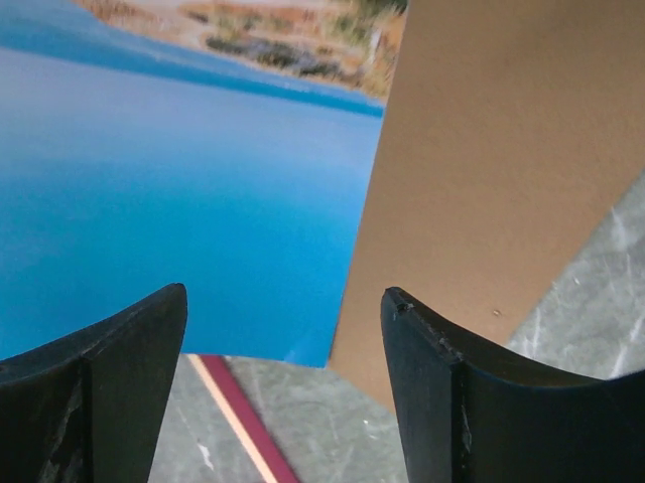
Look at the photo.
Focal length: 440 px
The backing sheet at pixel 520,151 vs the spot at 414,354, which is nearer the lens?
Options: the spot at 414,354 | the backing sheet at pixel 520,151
the spot at 414,354
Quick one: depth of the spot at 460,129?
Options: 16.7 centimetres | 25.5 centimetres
25.5 centimetres
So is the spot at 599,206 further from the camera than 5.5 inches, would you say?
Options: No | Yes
Yes
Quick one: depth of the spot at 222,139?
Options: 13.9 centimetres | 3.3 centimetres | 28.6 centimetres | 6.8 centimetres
28.6 centimetres
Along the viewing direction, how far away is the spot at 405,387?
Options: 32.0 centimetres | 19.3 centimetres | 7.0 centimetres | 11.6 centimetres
11.6 centimetres
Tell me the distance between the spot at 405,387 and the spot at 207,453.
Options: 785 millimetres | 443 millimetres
443 millimetres
